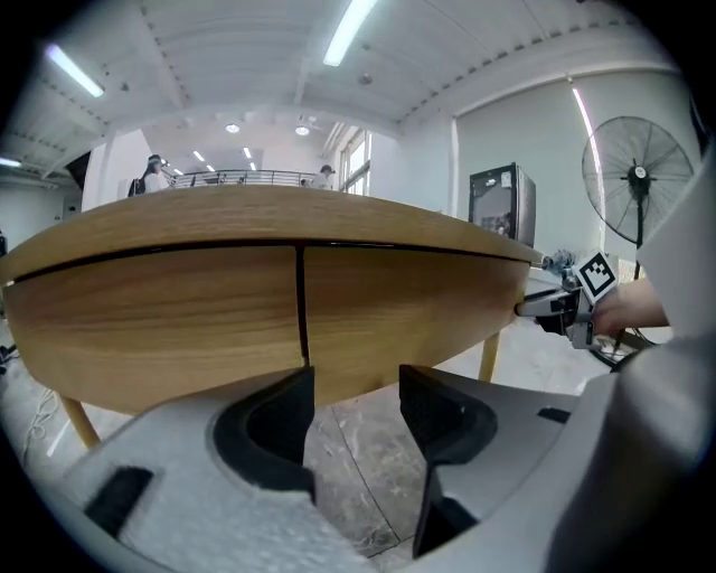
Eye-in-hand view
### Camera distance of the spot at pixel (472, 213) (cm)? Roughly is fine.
It's about 108 cm away.

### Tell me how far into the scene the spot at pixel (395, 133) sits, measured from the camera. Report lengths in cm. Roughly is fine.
It's about 257 cm away.

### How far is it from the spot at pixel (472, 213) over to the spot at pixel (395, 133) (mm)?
2791 mm or so.

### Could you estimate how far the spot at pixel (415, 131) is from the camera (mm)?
That's 2280 mm.

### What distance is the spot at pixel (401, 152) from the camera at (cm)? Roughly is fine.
Estimated at 273 cm.

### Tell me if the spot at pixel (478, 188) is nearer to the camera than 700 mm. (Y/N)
N

